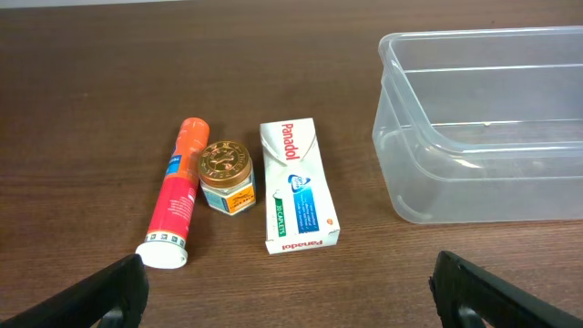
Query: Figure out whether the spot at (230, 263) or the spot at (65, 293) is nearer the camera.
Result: spot at (65, 293)
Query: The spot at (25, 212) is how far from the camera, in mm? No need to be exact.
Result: 254
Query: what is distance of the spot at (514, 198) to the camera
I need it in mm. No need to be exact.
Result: 213
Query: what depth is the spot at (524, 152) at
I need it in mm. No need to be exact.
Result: 171
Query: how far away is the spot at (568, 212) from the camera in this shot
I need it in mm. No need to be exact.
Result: 234
